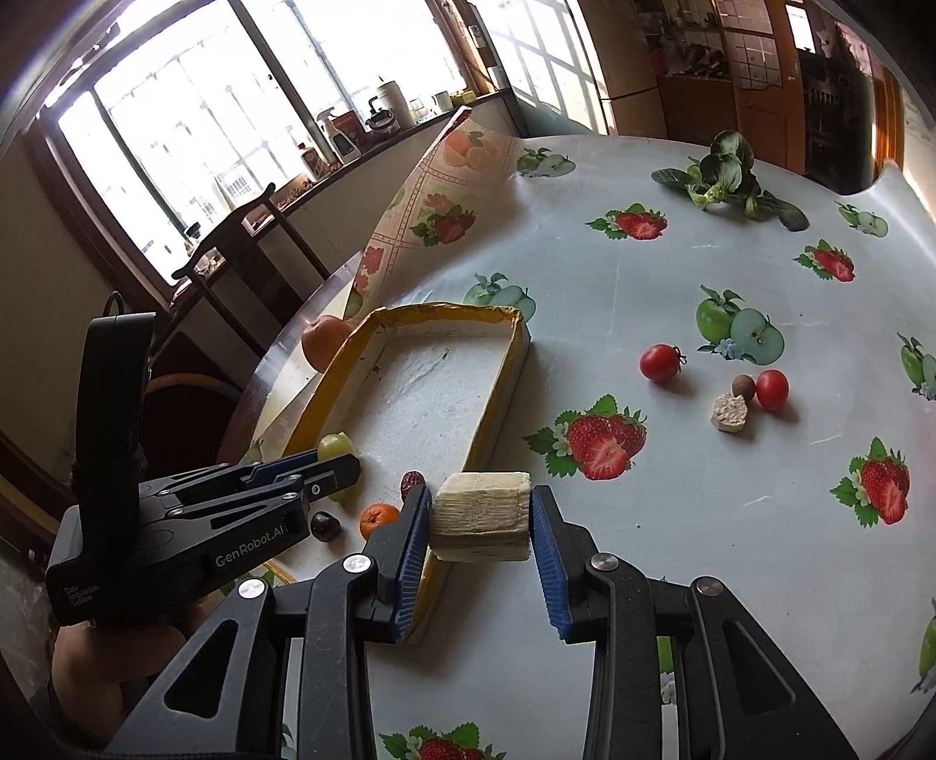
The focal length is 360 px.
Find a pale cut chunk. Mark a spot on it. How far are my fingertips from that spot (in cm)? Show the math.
Where the fingertips would meet: pixel (480, 501), depth ≈ 12.9 cm
Pale cut chunk: pixel (481, 514), depth ≈ 11.6 cm
Forward = object depth - fingertip depth = 11.6 - 12.9 = -1.3 cm
Right of the fingertips ≈ 0.0 cm
Down from the fingertips ≈ 0.1 cm
Total distance = √(forward² + right² + down²) = √((-1.3)² + 0.0² + 0.1²) = 1.3 cm
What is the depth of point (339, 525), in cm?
28.6
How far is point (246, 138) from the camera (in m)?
0.907
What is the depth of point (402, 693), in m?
0.191
